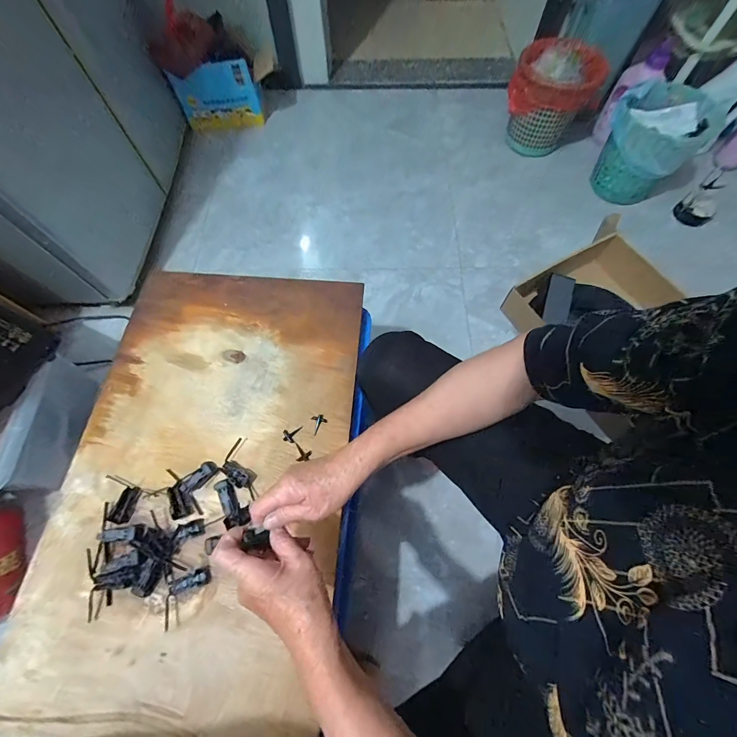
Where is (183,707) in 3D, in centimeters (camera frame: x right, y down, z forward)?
(-21.1, 38.7, 39.5)

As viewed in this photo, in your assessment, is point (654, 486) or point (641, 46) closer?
point (654, 486)

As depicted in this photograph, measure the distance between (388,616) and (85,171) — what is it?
123.0 cm

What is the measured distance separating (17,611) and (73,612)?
0.222 feet

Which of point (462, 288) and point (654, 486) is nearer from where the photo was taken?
point (654, 486)

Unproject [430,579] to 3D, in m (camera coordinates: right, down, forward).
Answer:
(0.130, 0.441, 0.724)

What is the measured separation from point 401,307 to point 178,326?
1.886 ft

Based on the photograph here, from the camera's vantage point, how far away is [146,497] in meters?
0.479

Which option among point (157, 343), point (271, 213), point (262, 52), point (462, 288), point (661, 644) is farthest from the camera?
point (262, 52)

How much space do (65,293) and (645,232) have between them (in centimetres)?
167.9

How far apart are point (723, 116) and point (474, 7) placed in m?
1.346

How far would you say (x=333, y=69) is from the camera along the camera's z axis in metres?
1.309

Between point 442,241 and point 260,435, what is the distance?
2.689 feet

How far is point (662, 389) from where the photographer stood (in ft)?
0.815

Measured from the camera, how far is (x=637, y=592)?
0.787 ft

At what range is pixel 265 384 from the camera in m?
0.548

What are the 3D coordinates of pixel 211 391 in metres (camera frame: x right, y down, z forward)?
(-0.247, 0.037, 0.544)

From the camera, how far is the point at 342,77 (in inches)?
53.05

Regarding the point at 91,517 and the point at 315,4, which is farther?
the point at 315,4

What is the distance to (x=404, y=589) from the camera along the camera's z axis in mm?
717

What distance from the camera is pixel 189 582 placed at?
1.434 ft

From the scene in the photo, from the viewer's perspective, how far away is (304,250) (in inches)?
39.89

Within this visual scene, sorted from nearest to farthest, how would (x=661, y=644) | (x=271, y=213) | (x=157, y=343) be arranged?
1. (x=661, y=644)
2. (x=157, y=343)
3. (x=271, y=213)
